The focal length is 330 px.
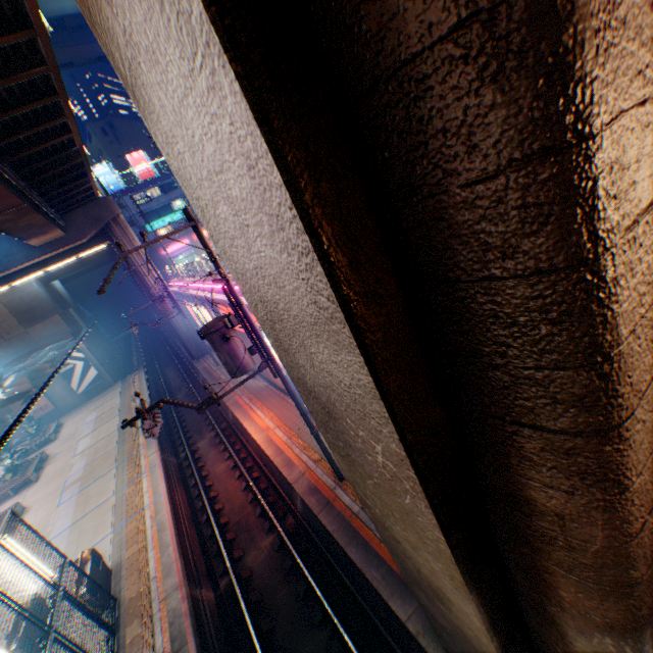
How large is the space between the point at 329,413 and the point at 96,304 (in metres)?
90.4

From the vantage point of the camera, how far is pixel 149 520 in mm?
14078

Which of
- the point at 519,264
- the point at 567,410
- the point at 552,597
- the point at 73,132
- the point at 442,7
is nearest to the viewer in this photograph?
the point at 442,7

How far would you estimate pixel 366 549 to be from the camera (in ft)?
30.1

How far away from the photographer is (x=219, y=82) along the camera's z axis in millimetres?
1267

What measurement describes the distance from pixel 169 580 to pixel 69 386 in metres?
31.6

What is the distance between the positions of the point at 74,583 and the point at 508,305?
51.1 ft

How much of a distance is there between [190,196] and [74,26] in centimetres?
4611

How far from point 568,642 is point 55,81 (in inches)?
659

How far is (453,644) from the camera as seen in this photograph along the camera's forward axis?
4.16 m

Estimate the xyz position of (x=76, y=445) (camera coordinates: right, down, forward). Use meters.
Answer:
(-19.35, 9.18, 25.22)

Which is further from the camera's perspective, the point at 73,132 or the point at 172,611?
the point at 73,132

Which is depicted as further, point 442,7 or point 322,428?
point 322,428

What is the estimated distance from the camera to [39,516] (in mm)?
18203

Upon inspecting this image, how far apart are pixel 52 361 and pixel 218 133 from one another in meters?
25.7

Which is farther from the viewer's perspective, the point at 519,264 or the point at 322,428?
the point at 322,428

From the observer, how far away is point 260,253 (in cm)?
193

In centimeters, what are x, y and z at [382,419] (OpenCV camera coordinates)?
(32, 54, 187)

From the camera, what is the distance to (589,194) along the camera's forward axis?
3.37 ft

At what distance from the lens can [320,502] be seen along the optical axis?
11211 mm

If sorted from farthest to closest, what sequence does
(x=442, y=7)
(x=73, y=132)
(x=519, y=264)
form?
(x=73, y=132) > (x=519, y=264) > (x=442, y=7)

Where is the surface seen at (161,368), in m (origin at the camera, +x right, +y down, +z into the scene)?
(-19.34, 4.97, 38.31)

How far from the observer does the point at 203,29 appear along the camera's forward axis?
1.16 metres
